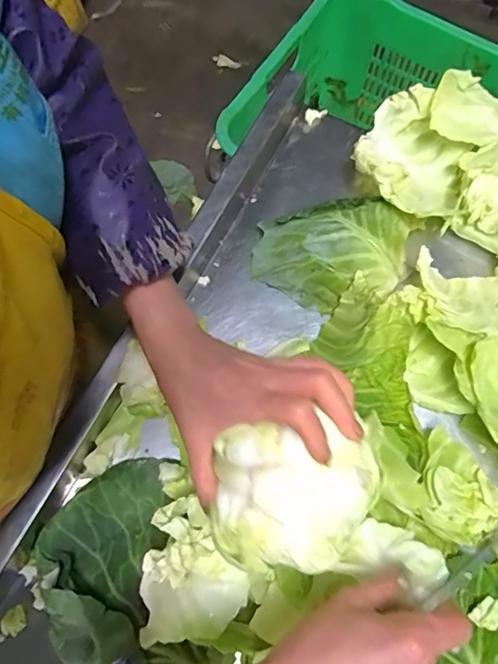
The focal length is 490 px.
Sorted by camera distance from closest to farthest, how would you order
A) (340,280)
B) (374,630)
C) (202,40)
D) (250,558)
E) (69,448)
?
(374,630) → (250,558) → (69,448) → (340,280) → (202,40)

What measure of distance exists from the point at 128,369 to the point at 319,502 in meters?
0.190

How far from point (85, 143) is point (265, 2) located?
1610 mm

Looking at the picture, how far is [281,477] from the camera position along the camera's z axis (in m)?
0.305

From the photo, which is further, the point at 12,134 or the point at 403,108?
the point at 403,108

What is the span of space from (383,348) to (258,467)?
0.155 m

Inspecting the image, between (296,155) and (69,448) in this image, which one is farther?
(296,155)

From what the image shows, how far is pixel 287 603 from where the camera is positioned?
351mm

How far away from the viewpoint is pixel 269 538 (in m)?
0.307

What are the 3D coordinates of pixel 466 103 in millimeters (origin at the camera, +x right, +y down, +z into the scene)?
(216, -226, 481)

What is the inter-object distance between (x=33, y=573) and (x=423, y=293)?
41.4 cm

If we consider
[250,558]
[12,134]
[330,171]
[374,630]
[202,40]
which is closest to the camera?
[12,134]

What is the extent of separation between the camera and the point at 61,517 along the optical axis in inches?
15.86

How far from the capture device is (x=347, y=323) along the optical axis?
440 mm

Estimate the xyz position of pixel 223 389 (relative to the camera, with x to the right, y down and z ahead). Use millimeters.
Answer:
(-17, 38, 324)

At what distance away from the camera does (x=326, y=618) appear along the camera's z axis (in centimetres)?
28.1

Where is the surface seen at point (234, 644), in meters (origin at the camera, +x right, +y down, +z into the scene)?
(-0.011, 0.234, 0.363)

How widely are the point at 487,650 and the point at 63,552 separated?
342 mm

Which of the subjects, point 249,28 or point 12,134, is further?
point 249,28

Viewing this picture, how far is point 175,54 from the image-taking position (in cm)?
150.2

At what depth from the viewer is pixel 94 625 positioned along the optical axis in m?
0.358

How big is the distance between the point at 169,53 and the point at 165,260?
1448mm

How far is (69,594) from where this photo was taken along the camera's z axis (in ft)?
1.197
